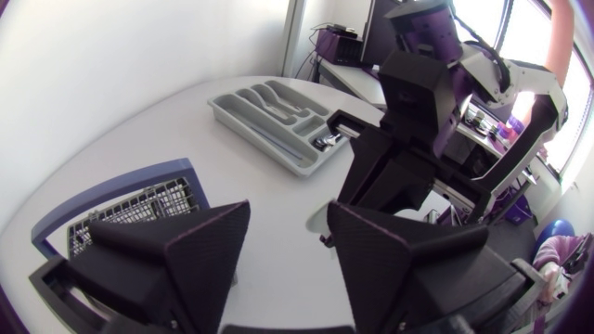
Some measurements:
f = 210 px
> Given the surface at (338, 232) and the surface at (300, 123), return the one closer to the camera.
the surface at (338, 232)
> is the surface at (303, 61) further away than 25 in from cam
yes
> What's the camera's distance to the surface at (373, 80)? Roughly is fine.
47 in
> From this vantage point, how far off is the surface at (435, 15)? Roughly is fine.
4 in
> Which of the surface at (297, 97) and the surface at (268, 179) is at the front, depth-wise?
the surface at (268, 179)
